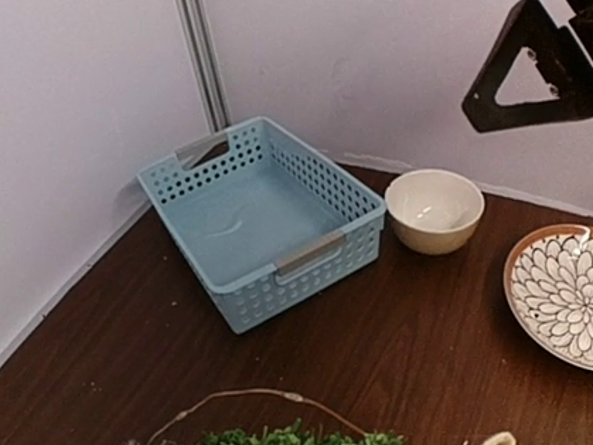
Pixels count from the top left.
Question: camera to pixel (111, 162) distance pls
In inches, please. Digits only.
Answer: 26.1

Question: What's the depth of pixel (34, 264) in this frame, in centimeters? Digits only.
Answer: 56.7

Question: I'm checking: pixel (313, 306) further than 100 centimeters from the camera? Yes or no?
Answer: No

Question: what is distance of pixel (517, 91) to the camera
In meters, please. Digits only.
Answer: 0.586

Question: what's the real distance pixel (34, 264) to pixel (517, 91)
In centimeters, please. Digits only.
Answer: 68.8

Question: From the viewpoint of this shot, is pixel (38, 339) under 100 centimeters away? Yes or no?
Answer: Yes

